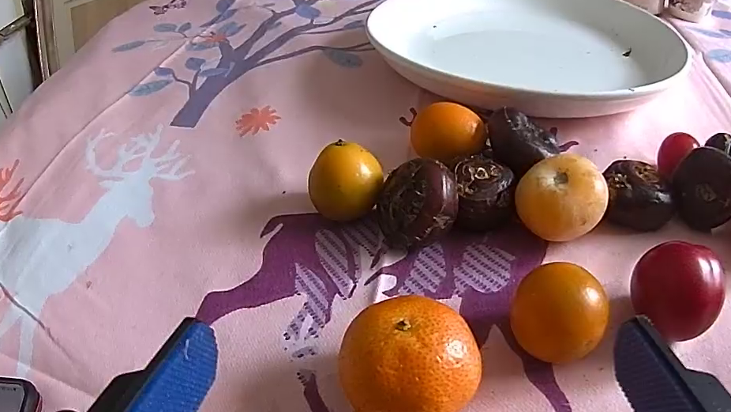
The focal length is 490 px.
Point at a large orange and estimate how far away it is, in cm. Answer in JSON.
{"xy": [409, 364], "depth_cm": 13.9}
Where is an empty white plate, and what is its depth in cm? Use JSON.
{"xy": [527, 47], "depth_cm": 38.8}
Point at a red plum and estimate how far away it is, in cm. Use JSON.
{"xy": [677, 292], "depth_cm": 15.8}
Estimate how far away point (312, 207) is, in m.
0.25
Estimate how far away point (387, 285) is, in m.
0.21
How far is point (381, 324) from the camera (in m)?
0.15
